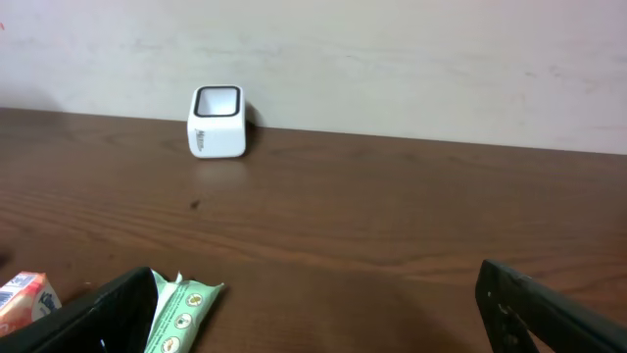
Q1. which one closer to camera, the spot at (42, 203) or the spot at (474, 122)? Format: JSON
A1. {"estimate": "spot at (42, 203)"}

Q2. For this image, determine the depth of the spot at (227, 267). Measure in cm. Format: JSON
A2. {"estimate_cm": 32.0}

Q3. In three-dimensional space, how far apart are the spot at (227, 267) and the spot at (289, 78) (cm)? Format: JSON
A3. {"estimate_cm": 37.8}

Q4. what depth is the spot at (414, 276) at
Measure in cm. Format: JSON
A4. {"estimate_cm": 31.5}

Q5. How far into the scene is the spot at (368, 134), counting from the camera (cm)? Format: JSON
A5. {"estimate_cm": 61.4}

